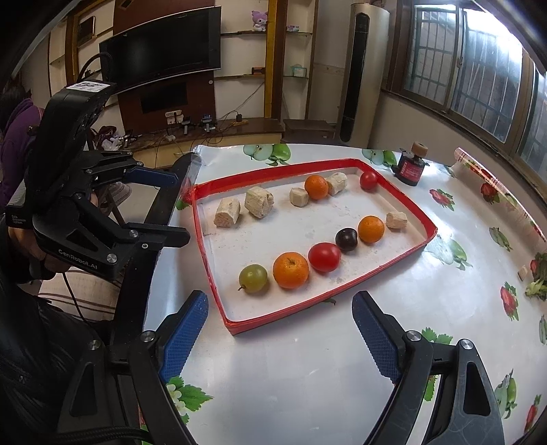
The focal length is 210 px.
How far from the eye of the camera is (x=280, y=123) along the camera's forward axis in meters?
1.829

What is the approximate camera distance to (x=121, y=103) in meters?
1.377

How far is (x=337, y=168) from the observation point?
356mm

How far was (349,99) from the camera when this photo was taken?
1.546 meters

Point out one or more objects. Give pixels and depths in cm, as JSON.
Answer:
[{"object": "grape", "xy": [253, 278], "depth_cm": 18.7}]

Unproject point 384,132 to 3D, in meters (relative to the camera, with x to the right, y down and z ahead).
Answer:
(1.045, -1.022, 1.711)

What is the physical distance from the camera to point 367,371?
148 mm

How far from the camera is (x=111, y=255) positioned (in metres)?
0.099

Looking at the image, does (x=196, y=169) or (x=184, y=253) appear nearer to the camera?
(x=184, y=253)

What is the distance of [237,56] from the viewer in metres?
1.401

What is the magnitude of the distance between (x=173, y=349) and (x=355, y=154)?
0.455 meters

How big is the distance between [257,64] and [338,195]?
197.4 cm

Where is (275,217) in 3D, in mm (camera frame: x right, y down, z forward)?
(-5, -23, 273)

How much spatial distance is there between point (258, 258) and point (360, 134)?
201.3 cm

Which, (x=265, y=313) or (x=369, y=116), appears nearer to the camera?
(x=265, y=313)

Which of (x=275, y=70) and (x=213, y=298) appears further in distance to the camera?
(x=275, y=70)

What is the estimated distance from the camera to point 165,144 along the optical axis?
1.485 metres

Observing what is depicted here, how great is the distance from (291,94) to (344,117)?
1.885 ft
